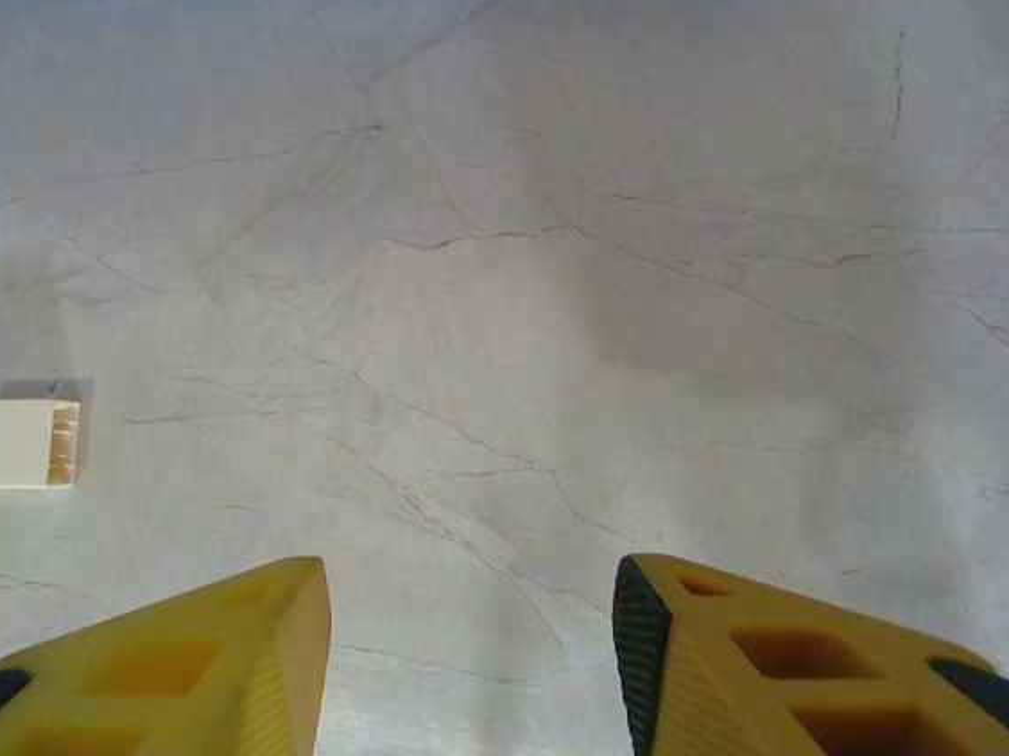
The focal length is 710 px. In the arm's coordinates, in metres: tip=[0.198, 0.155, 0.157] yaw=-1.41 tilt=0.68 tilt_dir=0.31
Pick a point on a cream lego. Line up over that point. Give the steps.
Cream lego: at (15, 445)
Going straight down, the gripper lands at: (524, 526)
Gap right in the picture ≈ -0.180 m
Gap up in the picture ≈ 0.028 m
Picture right, in the arm's axes = (cos(yaw), sin(yaw)) = (cos(-1.41), sin(-1.41)) = (0.160, -0.987)
Picture up, in the arm's axes = (-sin(yaw), cos(yaw)) = (0.987, 0.160)
Move = gap right × picture right + gap up × picture up = -0.180 × (0.160, -0.987) + 0.028 × (0.987, 0.160) = (-0.001, 0.182) m
Target = tip + move = (0.198, 0.155) + (-0.001, 0.182) = (0.197, 0.337) m
Distance to move = √((-0.001)² + 0.182²) = 0.182 m
Lined up to begin with (within 0.02 m)? 0.182 ≥ 0.02, so no
